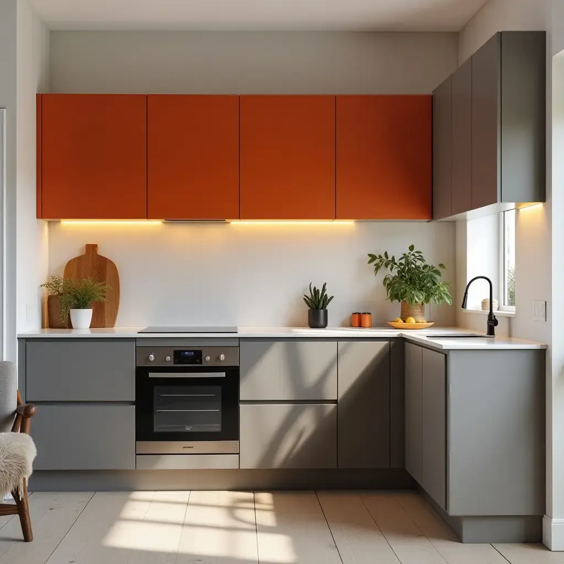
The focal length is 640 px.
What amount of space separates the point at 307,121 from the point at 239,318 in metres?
1.38

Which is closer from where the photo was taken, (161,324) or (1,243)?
(1,243)

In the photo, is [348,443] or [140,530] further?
[348,443]

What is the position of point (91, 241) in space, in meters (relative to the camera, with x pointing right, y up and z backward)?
(-1.28, 0.27, -4.34)

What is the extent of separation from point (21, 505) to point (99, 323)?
148cm

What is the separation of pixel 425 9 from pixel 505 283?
1.79 metres

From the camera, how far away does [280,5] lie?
3953 millimetres

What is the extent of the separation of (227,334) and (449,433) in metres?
1.41

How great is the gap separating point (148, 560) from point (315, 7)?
3.25 meters

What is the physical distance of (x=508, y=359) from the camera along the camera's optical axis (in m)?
3.00

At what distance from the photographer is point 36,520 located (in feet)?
10.8

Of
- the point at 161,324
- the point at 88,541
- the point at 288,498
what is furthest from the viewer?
the point at 161,324

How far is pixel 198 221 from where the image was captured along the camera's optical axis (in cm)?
422

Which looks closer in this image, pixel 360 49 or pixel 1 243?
pixel 1 243

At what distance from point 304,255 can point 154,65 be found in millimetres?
1640

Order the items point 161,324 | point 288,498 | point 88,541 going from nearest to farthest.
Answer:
point 88,541 → point 288,498 → point 161,324

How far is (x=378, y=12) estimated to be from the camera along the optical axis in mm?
4082

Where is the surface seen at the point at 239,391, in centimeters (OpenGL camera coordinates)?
(-25, -64, -378)

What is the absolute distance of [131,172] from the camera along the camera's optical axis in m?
4.04

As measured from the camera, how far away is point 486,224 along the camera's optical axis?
162 inches

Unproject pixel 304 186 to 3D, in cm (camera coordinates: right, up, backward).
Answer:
(14, 60, -407)

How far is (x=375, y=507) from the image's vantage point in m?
3.53

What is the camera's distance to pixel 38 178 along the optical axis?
4.02 meters
